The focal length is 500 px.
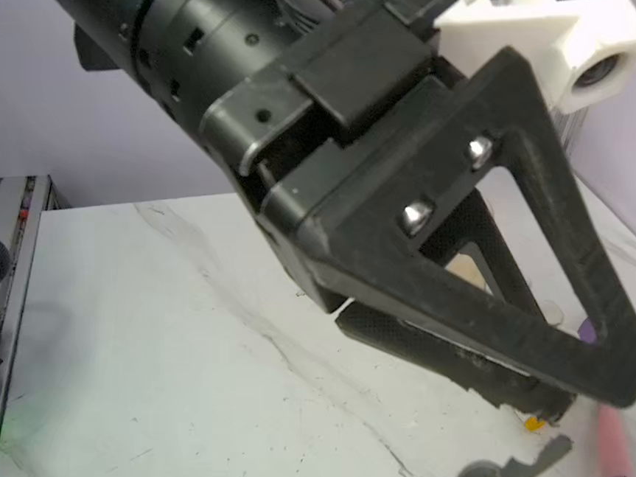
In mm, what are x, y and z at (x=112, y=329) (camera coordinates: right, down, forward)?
(-170, 75, 514)

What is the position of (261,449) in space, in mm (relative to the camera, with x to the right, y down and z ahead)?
(-38, 155, 424)

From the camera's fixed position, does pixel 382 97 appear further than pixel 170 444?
No

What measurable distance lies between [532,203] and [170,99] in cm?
9.8

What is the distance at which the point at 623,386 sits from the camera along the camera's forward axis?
3.82 inches

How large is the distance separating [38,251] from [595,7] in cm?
57.0

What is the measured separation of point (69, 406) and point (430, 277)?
1.412 feet

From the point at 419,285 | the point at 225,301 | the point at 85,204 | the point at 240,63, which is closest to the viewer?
the point at 419,285

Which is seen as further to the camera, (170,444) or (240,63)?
(170,444)

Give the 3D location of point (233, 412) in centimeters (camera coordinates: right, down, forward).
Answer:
(-6.2, 13.4, 45.0)

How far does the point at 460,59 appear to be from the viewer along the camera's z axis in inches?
4.90

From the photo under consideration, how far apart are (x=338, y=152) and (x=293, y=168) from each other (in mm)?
11

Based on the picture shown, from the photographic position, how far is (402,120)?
4.11 inches

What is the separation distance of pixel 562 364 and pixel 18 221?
625 mm

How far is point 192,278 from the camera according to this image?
1.837ft

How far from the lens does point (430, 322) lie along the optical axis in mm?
99

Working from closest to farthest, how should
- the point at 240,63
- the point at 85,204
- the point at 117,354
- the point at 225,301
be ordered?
the point at 240,63 → the point at 117,354 → the point at 225,301 → the point at 85,204

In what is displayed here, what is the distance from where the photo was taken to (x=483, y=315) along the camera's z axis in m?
0.098

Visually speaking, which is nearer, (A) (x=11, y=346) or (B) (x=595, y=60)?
(B) (x=595, y=60)

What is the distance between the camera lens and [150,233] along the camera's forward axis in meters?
0.608

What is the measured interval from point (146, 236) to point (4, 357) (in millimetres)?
159

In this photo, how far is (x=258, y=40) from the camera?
135 mm

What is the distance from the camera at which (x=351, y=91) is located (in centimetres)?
10.6
